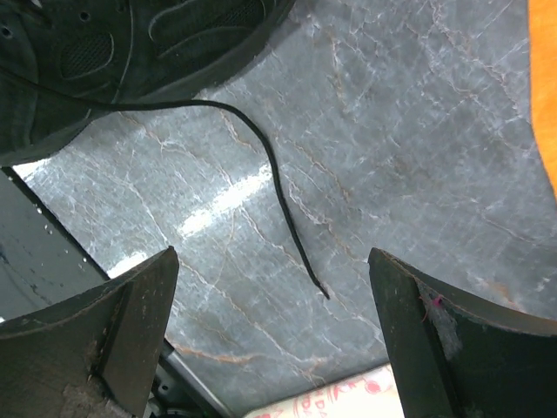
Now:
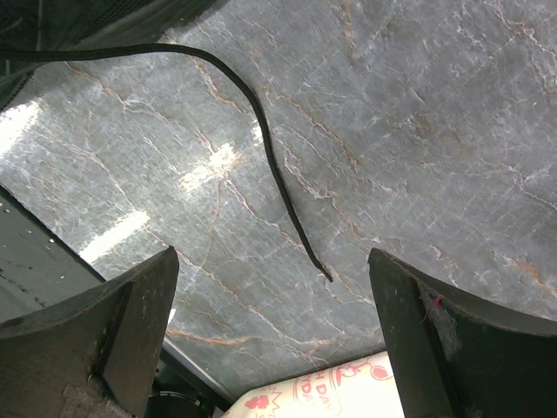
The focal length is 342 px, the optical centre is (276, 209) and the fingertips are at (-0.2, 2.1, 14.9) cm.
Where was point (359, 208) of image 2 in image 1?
[351, 233]
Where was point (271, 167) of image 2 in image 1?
[278, 197]
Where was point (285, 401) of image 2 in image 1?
[287, 417]
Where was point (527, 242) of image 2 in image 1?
[494, 264]
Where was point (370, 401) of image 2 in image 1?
[365, 415]
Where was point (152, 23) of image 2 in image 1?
[193, 85]
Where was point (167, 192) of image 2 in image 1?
[190, 218]
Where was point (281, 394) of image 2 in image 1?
[283, 411]
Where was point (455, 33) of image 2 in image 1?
[420, 96]
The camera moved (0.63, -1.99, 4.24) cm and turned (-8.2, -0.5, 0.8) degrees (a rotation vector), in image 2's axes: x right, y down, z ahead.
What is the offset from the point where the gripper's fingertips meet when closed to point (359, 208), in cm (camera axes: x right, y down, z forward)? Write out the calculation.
Match in image 1: (351, 233)
Lens distortion: small
Corrected for the turn = (351, 233) rotated by (8.2, 0.5, -0.8) degrees = (354, 183)
Parallax in y = 183 - 208 = -25 px
Pixels from centre = 183 - 209 = -26 px
Depth = (focal length · move down - pixels from centre · move ahead) / parallax = (342 · (-1.99) - (-26) · 4.24) / (-25) = (-680.58 - (-110.24)) / (-25) = -570.34 / (-25) = 22.8 cm
Right of the camera = (x - centre x) · depth / focal length = (359 - 276) · 22.8 / 342 = 5.5 cm
Down from the camera = (y - centre y) · depth / focal length = (208 - 209) · 22.8 / 342 = -0.1 cm
From the fingertips = (right, down, depth) - fingertips = (5.5, -0.1, 22.8) - (-0.2, 2.1, 14.9) = (5.7, -2.2, 7.9) cm
Is that point where the fingertips would close? no
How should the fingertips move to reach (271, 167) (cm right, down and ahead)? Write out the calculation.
Match in image 1: (278, 197)
Lens distortion: small
Corrected for the turn = (278, 197) rotated by (8.2, 0.5, -0.8) degrees = (281, 147)
Parallax in y = 147 - 167 = -20 px
Pixels from centre = 147 - 209 = -62 px
Depth = (focal length · move down - pixels from centre · move ahead) / parallax = (342 · (-1.99) - (-62) · 4.24) / (-20) = (-680.58 - (-262.88)) / (-20) = -417.7 / (-20) = 20.9 cm
Right of the camera = (x - centre x) · depth / focal length = (271 - 276) · 20.9 / 342 = -0.3 cm
Down from the camera = (y - centre y) · depth / focal length = (167 - 209) · 20.9 / 342 = -2.6 cm
From the fingertips = (right, down, depth) - fingertips = (-0.3, -2.6, 20.9) - (-0.2, 2.1, 14.9) = (-0.1, -4.7, 6.0) cm
Is that point where the fingertips would close? no
